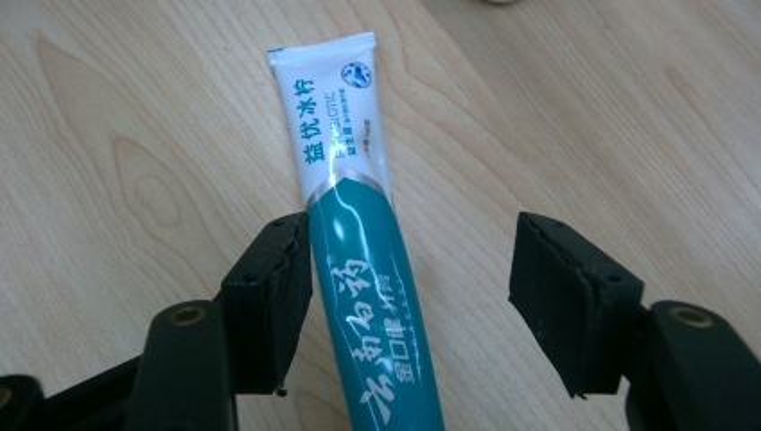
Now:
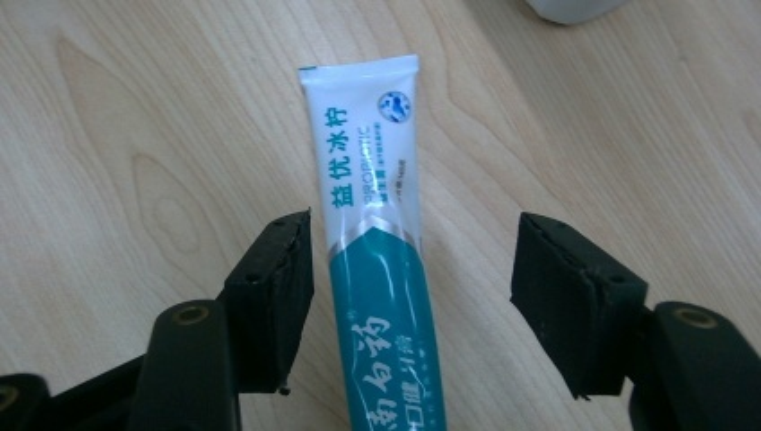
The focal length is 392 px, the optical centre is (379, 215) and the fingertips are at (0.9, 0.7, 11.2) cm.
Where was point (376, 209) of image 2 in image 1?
[345, 161]
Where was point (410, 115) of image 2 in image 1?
[371, 82]
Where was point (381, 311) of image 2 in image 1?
[358, 254]
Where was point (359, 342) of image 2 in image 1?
[340, 284]
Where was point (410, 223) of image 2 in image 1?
[378, 175]
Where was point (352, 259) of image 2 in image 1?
[326, 208]
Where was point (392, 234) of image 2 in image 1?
[362, 183]
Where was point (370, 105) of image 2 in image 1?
[334, 74]
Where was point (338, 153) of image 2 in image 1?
[308, 117]
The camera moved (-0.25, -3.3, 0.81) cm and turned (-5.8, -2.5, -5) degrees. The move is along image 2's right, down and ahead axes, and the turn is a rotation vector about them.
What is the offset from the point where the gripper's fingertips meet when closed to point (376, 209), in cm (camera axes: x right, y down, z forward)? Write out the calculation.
In image 1: (345, 161)
Lens distortion: small
Without the rotation = (345, 161) rotated by (5.8, 2.5, 5) degrees = (368, 118)
Shift in y = 118 - 209 = -91 px
Pixels from centre = 118 - 215 = -97 px
Depth = (focal length · move down - pixels from centre · move ahead) / shift = (392 · (-3.3) - (-97) · 0.81) / (-91) = (-1293.6 - (-78.57)) / (-91) = -1215.03 / (-91) = 13.4 cm
Right of the camera = (x - centre x) · depth / focal length = (376 - 379) · 13.4 / 392 = -0.1 cm
Down from the camera = (y - centre y) · depth / focal length = (209 - 215) · 13.4 / 392 = -0.2 cm
Offset = (right, down, depth) - fingertips = (-0.1, -0.2, 13.4) - (0.9, 0.7, 11.2) = (-1.0, -0.9, 2.2) cm
If I closed now, would that point be between the fingertips? no
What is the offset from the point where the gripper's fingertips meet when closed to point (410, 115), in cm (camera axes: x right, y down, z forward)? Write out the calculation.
In image 1: (371, 82)
Lens distortion: small
Without the rotation = (371, 82) rotated by (5.8, 2.5, 5) degrees = (402, 37)
Shift in y = 37 - 115 = -78 px
Pixels from centre = 37 - 215 = -178 px
Depth = (focal length · move down - pixels from centre · move ahead) / shift = (392 · (-3.3) - (-178) · 0.81) / (-78) = (-1293.6 - (-144.18)) / (-78) = -1149.42 / (-78) = 14.7 cm
Right of the camera = (x - centre x) · depth / focal length = (410 - 379) · 14.7 / 392 = 1.2 cm
Down from the camera = (y - centre y) · depth / focal length = (115 - 215) · 14.7 / 392 = -3.8 cm
Offset = (right, down, depth) - fingertips = (1.2, -3.8, 14.7) - (0.9, 0.7, 11.2) = (0.3, -4.5, 3.5) cm
If I closed now, would that point be between the fingertips? no
